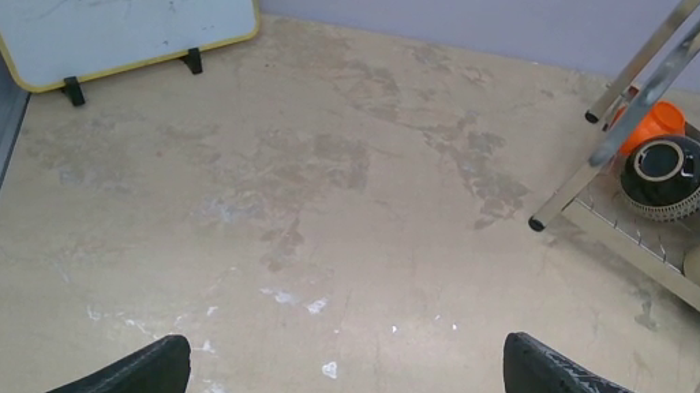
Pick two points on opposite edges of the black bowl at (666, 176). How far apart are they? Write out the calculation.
Physical span ≈ 10.6 cm
Opposite edges: (646, 140), (687, 216)
Span in the image = sqrt((687 - 646)^2 + (216 - 140)^2) = 86 px
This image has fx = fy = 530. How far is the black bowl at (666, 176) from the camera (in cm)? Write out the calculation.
Distance = focal length * physical span / span in the image = 530 * 10.6 / 86 = 65.3 cm
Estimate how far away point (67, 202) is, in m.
0.55
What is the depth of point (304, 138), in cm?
66.9
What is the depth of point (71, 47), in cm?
57.6
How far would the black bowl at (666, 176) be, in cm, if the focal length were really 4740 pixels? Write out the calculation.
Distance = focal length * physical span / span in the image = 4740 * 10.6 / 86 = 584.2 cm
